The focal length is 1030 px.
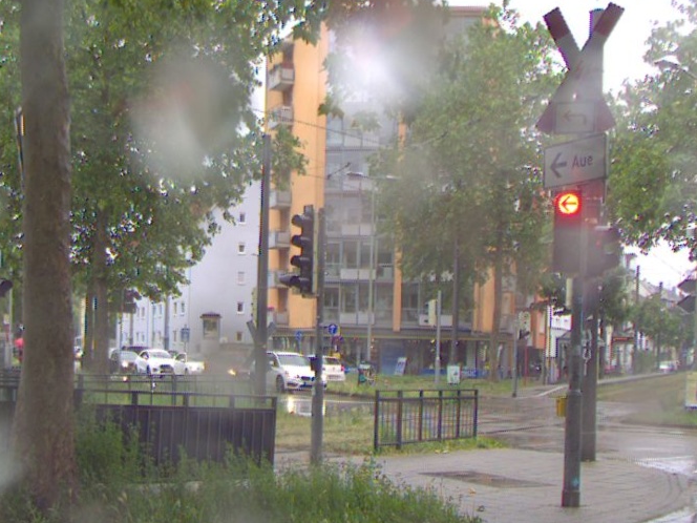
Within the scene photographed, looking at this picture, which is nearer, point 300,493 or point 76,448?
point 76,448

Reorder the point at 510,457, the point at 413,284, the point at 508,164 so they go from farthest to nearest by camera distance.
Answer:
the point at 413,284 → the point at 510,457 → the point at 508,164

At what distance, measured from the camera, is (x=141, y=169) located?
3003 centimetres

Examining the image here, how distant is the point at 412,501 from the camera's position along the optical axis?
8878 mm

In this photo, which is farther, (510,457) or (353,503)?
(510,457)

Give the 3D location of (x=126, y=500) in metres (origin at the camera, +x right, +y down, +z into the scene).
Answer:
(-1.60, 1.66, 7.26)

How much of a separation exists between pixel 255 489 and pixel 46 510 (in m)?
2.00

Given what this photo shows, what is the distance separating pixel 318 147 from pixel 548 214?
189 feet

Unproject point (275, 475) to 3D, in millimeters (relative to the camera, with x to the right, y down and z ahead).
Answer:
(-655, 1823, 9108)

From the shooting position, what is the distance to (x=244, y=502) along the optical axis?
7844 mm

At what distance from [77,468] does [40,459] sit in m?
0.47

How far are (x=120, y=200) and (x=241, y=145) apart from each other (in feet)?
14.0

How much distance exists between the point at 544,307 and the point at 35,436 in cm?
627

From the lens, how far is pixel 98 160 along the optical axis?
2602 centimetres

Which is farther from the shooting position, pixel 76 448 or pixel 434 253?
pixel 434 253

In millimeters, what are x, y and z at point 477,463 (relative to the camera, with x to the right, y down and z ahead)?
(1696, 2637, 14283)

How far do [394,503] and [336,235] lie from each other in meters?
59.5

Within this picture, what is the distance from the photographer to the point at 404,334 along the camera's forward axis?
69.5 meters

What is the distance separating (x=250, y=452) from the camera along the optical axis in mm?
9154

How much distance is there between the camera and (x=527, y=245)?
36.9 feet

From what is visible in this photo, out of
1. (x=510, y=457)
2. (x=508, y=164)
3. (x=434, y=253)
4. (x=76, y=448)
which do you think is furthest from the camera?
(x=434, y=253)

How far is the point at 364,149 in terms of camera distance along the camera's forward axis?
190 feet

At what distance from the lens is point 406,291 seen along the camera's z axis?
225ft
